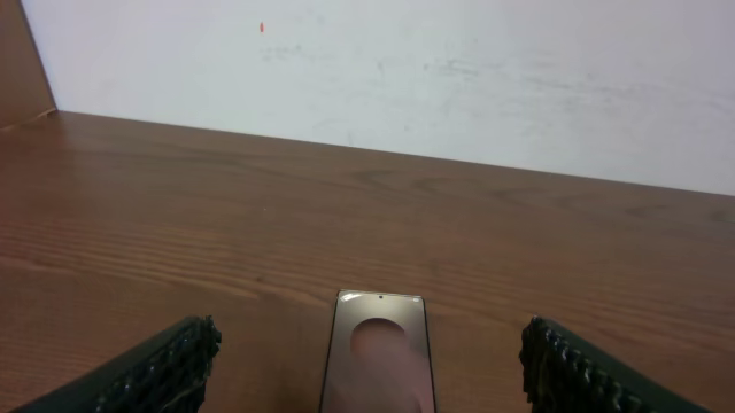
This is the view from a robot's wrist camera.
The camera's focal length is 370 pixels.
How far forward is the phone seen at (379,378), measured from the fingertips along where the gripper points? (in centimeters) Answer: That'd be 11.6 centimeters.
